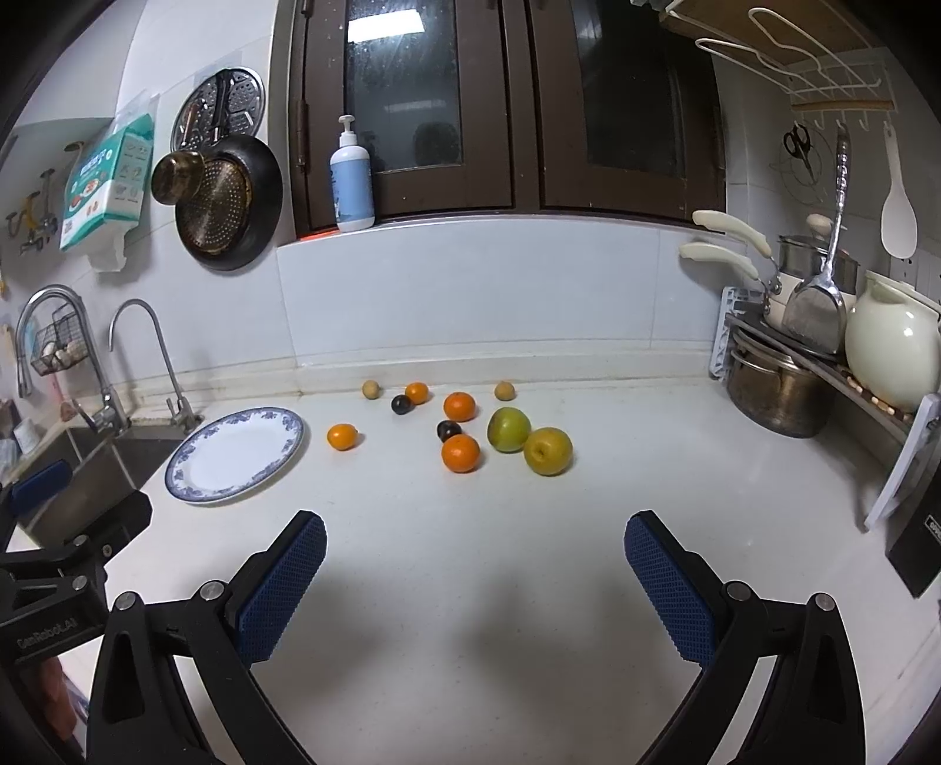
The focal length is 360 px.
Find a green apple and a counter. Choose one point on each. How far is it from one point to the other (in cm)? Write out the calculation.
Green apple: at (509, 430), depth: about 38.1 cm
Counter: at (471, 589), depth: about 25.1 cm
Difference across the image: about 11.9 cm
Depth difference = 38.1 - 25.1 = 13.0 cm
Straight-line distance = sqrt(difference across the image^2 + depth difference^2) = sqrt(11.9^2 + 13.0^2) = 17.6 cm
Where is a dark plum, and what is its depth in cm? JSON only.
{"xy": [449, 430], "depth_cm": 41.1}
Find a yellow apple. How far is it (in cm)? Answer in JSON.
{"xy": [549, 452], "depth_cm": 34.4}
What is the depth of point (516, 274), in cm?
49.2
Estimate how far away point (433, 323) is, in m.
0.53
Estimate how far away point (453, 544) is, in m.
0.29
